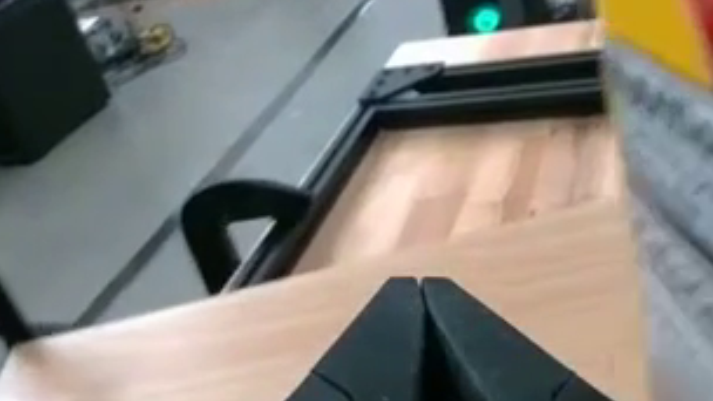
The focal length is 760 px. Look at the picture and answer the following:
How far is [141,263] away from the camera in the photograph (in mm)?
2361

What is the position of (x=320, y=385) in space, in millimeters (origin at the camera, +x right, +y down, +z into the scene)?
(-3, 18, 72)

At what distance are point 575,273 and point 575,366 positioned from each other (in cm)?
3.3

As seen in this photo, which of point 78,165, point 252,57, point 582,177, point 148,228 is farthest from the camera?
point 252,57

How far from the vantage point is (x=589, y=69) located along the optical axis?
0.599 m

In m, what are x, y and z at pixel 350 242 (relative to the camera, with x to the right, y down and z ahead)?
(-0.004, 0.028, 0.509)

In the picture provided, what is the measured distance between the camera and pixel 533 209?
0.485 m

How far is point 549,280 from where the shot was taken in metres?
0.199

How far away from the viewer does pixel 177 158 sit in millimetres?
2950

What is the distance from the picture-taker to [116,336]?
228 millimetres

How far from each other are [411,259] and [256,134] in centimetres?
277.3

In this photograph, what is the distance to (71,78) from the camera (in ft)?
11.432

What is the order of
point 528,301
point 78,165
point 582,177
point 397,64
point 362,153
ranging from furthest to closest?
point 78,165 → point 397,64 → point 362,153 → point 582,177 → point 528,301

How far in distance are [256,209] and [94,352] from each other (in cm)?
30.1

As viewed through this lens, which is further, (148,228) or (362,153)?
(148,228)

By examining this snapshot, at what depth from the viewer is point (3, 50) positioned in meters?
3.193

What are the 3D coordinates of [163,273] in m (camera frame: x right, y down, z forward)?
(-0.577, 0.216, 2.274)

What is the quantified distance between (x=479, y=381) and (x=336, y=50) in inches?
138.74

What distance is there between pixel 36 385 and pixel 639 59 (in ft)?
0.609

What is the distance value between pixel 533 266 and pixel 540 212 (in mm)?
285

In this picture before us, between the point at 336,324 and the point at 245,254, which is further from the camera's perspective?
the point at 245,254

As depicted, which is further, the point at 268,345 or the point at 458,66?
the point at 458,66

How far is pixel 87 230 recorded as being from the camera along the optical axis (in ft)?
8.651
